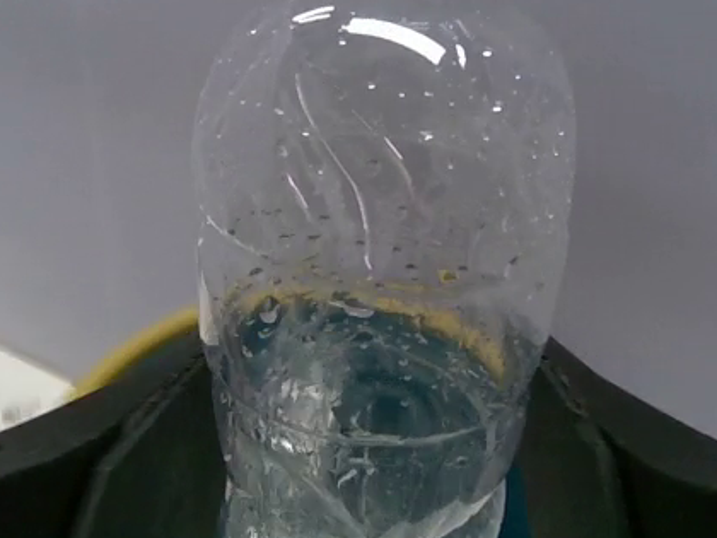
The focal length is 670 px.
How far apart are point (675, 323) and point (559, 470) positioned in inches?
11.87

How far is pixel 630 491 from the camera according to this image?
0.229 feet

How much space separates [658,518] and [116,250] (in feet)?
1.734

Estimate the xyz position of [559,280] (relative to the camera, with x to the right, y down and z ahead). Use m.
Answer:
(0.117, 0.007, 0.382)

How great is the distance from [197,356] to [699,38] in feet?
0.905

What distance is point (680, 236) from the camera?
33.8 cm

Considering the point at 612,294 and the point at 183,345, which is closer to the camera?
the point at 183,345

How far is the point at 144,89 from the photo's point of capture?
44.4 centimetres

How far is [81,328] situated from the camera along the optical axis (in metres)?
0.621

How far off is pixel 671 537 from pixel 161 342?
12.38 inches

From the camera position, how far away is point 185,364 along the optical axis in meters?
0.114

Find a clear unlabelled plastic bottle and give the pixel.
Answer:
[379,265]

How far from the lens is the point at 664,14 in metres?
0.291

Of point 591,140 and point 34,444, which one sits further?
point 591,140

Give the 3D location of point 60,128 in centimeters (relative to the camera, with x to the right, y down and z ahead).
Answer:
(-21.6, -10.2, 49.7)

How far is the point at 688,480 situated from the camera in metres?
0.061

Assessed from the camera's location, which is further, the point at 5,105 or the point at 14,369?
the point at 14,369

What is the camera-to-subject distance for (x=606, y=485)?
0.078 meters
